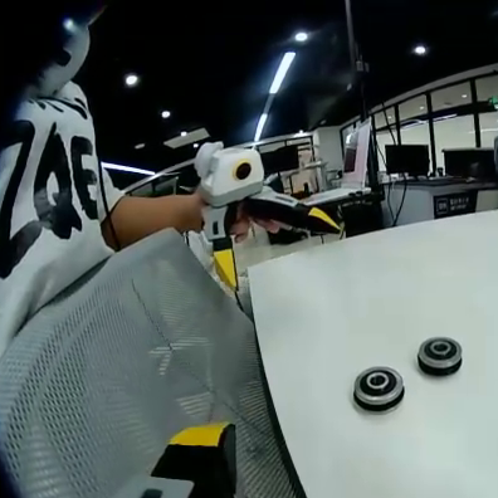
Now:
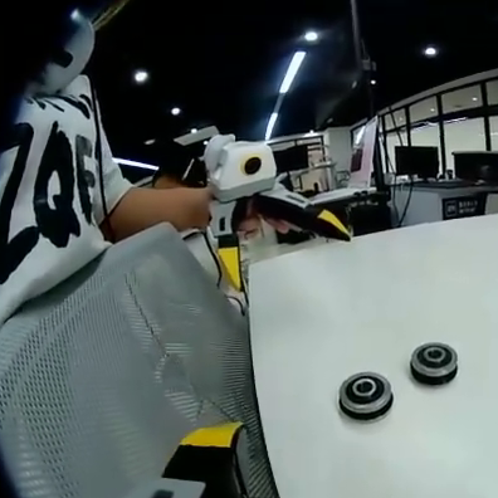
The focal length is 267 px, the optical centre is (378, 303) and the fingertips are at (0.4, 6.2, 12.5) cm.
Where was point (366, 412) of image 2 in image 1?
[379, 404]
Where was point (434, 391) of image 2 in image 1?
[440, 382]
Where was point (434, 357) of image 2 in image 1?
[440, 350]
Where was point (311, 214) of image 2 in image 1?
[301, 212]
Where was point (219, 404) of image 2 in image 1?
[229, 402]
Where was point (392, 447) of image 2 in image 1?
[406, 438]
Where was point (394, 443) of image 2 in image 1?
[407, 434]
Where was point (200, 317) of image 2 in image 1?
[207, 319]
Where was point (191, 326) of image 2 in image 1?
[199, 327]
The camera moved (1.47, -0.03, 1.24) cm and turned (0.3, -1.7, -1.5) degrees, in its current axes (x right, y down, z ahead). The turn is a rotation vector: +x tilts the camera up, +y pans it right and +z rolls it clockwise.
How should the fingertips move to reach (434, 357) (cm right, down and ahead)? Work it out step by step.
Match in image 1: (440, 350)
Lens distortion: too large to triangulate
Depth by eye ≈ 23.6 cm
Right of the camera ≈ 5.1 cm
Down from the camera ≈ 4.9 cm
From the fingertips = (right, down, depth) - fingertips = (5.1, 4.9, 23.6) - (0.4, 6.2, 12.5) = (4.7, -1.3, 11.1) cm
Between the fingers? no
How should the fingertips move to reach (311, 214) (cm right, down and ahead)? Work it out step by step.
Match in image 1: (301, 212)
Lens distortion: small
Without the rotation = (301, 212) rotated by (-0.3, 1.7, 1.5) degrees = (312, 212)
Disparity in y = 212 - 214 = -2 px, too small to triangulate
Depth by eye ≈ 26.9 cm
Right of the camera ≈ -7.2 cm
Down from the camera ≈ -9.6 cm
From the fingertips = (right, down, depth) - fingertips = (-7.2, -9.6, 26.9) - (0.4, 6.2, 12.5) = (-7.6, -15.8, 14.4) cm
Between the fingers? no
